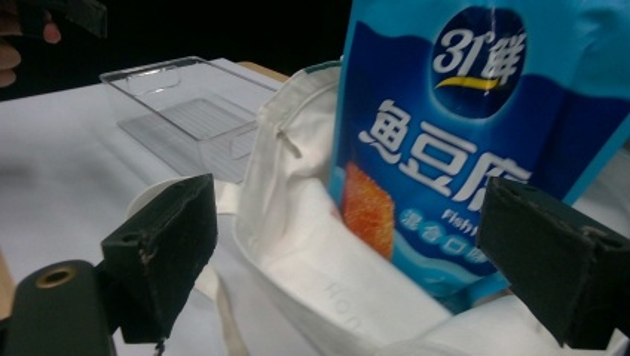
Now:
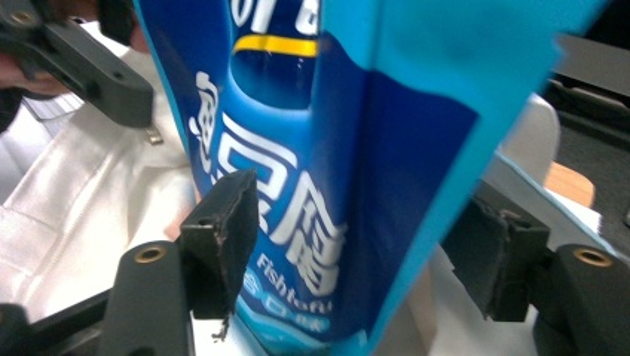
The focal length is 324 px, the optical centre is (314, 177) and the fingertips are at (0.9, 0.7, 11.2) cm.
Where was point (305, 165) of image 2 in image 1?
[487, 149]
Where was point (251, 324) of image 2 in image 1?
[415, 270]
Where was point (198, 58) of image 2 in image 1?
[386, 92]
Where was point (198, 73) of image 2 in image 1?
[385, 100]
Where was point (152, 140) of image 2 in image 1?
[292, 155]
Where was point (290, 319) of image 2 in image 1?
[462, 254]
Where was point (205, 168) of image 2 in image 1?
[389, 160]
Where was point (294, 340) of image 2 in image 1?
[454, 278]
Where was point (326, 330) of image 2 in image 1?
[485, 261]
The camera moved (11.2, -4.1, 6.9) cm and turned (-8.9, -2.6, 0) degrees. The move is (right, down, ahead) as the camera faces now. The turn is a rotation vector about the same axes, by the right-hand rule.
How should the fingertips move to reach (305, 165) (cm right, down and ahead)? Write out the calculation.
In image 1: (487, 149)
Lens distortion: small
Corrected for the turn = (487, 149) rotated by (8.9, 2.6, 0) degrees = (511, 96)
Disparity in x = 511 − 305 = 206 px
Pixels from centre = 511 − 314 = 197 px
Depth = (focal length × move right − pixels from centre × move ahead) / disparity = (324 × 11.2 − 197 × 6.9) / 206 = (3628.8 − 1359.3) / 206 = 2269.5 / 206 = 11.0 cm
Right of the camera = (x − centre x) × depth / focal length = (305 − 314) × 11.0 / 324 = -0.3 cm
Down from the camera = (y − centre y) × depth / focal length = (165 − 177) × 11.0 / 324 = -0.4 cm
Offset = (right, down, depth) − fingertips = (-0.3, -0.4, 11.0) − (0.9, 0.7, 11.2) = (-1.2, -1.1, -0.2) cm
Between the fingers? maybe
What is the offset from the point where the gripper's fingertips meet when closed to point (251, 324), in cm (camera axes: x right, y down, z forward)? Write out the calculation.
In image 1: (415, 270)
Lens distortion: small
Corrected for the turn = (415, 270) rotated by (8.9, 2.6, 0) degrees = (428, 218)
Disparity in x = 428 − 251 = 177 px
Pixels from centre = 428 − 314 = 114 px
Depth = (focal length × move right − pixels from centre × move ahead) / disparity = (324 × 11.2 − 114 × 6.9) / 177 = (3628.8 − 786.6) / 177 = 2842.2 / 177 = 16.1 cm
Right of the camera = (x − centre x) × depth / focal length = (251 − 314) × 16.1 / 324 = -3.1 cm
Down from the camera = (y − centre y) × depth / focal length = (324 − 177) × 16.1 / 324 = 7.3 cm
Offset = (right, down, depth) − fingertips = (-3.1, 7.3, 16.1) − (0.9, 0.7, 11.2) = (-4.0, 6.6, 4.9) cm
Between the fingers? no
